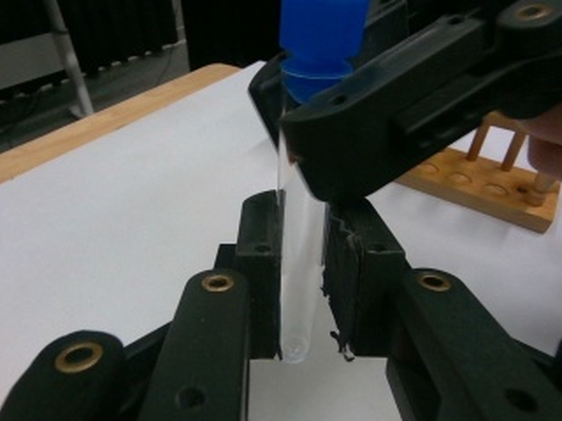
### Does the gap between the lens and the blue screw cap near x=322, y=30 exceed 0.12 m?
no

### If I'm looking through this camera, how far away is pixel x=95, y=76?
2.167 m

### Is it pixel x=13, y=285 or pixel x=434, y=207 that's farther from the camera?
pixel x=434, y=207

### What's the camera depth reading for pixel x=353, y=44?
0.061 m

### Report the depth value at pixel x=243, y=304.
0.066 m

